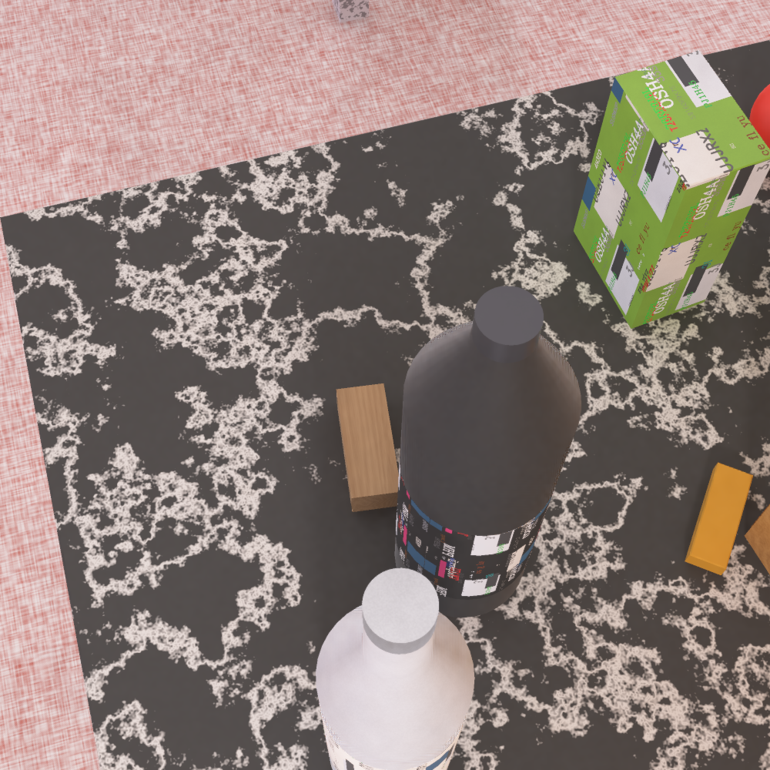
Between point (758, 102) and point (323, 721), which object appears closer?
point (323, 721)

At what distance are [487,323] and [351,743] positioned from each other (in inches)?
8.11

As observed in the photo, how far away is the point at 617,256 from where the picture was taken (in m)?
0.83

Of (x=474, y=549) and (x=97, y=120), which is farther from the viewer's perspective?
(x=97, y=120)

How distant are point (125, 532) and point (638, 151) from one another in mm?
424

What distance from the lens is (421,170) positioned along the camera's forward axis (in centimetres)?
92.1

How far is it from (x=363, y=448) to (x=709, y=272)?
0.918 ft

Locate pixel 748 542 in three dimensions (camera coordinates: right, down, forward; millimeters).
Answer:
(247, 107, 778)

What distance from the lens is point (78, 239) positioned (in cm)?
88.6

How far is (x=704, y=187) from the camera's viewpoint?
27.98 inches

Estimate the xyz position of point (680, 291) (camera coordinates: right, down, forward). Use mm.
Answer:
(214, -68, 831)

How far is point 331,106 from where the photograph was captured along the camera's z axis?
1885mm

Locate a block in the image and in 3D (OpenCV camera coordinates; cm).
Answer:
(368, 447), at (-1.1, 4.3, 78.0)

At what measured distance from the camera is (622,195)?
791 mm

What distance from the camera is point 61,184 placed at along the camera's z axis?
1806 mm

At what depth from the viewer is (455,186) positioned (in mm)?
914

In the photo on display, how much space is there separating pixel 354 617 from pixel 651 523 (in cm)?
31.1

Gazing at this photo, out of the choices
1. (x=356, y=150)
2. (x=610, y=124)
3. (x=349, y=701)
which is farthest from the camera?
(x=356, y=150)
